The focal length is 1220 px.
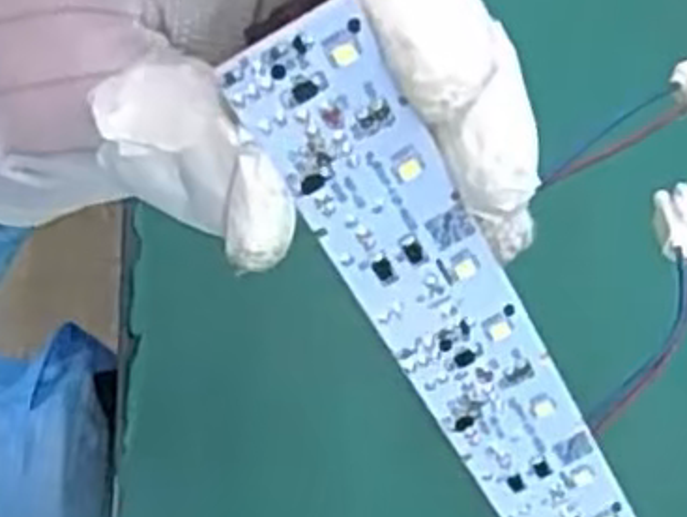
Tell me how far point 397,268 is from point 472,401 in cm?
3.7

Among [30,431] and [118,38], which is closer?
[118,38]

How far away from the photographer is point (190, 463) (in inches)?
12.39

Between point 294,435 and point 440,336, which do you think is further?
point 294,435

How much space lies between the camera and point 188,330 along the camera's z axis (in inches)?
13.02

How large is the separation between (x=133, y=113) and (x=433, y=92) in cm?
4.8

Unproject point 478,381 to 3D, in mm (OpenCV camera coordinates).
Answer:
(25, 23, 225)

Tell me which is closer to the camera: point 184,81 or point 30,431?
point 184,81

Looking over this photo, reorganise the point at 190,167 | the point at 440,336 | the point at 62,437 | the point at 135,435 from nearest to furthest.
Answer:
the point at 190,167 → the point at 440,336 → the point at 135,435 → the point at 62,437

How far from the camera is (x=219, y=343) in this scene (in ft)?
1.080

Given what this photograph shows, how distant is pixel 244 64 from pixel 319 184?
0.025m

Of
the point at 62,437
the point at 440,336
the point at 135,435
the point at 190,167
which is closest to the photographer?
the point at 190,167

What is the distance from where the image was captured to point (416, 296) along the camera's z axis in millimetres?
209

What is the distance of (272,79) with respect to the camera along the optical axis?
17.7cm

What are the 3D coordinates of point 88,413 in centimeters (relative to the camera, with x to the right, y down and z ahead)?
(-10.7, 6.5, 50.7)

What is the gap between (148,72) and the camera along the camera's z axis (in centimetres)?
19.4

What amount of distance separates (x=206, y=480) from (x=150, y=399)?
26 mm

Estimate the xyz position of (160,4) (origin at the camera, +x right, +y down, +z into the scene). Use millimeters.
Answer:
(-30, -41, 197)

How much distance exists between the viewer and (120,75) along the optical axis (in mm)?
194

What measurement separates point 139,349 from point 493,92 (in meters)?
0.170

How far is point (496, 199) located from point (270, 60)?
0.042 meters

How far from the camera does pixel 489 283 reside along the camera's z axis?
211 mm

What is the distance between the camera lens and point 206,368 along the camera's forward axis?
1.070 feet
